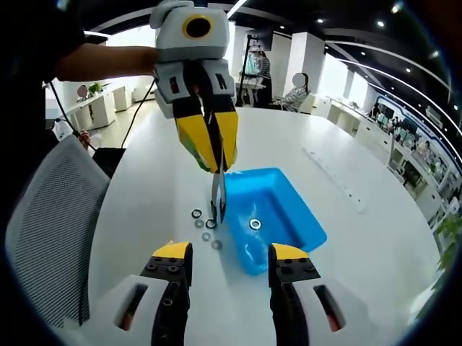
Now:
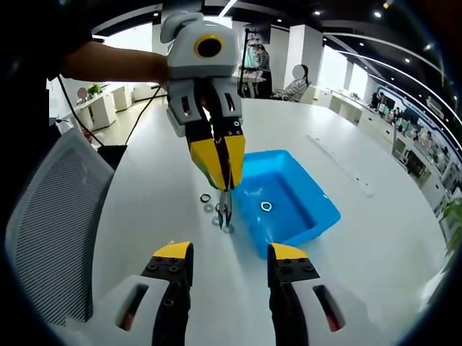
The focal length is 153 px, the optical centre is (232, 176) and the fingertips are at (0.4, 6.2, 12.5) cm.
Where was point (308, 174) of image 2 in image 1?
[297, 194]
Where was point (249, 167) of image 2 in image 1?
[241, 184]
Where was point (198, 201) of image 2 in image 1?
[190, 216]
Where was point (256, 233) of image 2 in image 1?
[244, 251]
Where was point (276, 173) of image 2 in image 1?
[267, 190]
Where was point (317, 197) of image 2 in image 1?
[306, 217]
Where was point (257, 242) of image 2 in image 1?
[244, 261]
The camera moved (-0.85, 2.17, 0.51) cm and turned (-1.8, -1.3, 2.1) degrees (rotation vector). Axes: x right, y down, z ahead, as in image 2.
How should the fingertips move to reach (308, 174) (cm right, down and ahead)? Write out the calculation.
Same point in image 1: (297, 194)
Lens distortion: too large to triangulate
Depth by eye ≈ 22.8 cm
Right of the camera ≈ 12.5 cm
Down from the camera ≈ -0.2 cm
Offset = (right, down, depth) − fingertips = (12.5, -0.2, 22.8) − (0.4, 6.2, 12.5) = (12.1, -6.4, 10.3) cm
Between the fingers? no
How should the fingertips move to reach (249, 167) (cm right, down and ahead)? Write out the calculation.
Same point in image 1: (241, 184)
Lens distortion: small
Without the rotation = (241, 184) rotated by (1.8, 1.3, -2.1) degrees = (245, 179)
Parallax in y = 179 − 167 = 12 px
Pixels from centre = 179 − 176 = 3 px
Depth = (focal length × move down − pixels from centre × move ahead) ÷ parallax = (153 × 2.17 − 3 × 0.51) ÷ 12 = (332.01 − 1.53) ÷ 12 = 330.48 ÷ 12 = 27.5 cm
Right of the camera = (x − centre x) × depth ÷ focal length = (249 − 232) × 27.5 ÷ 153 = 3.1 cm
Down from the camera = (y − centre y) × depth ÷ focal length = (167 − 176) × 27.5 ÷ 153 = -1.6 cm
Offset = (right, down, depth) − fingertips = (3.1, -1.6, 27.5) − (0.4, 6.2, 12.5) = (2.7, -7.8, 15.0) cm
Between the fingers? no
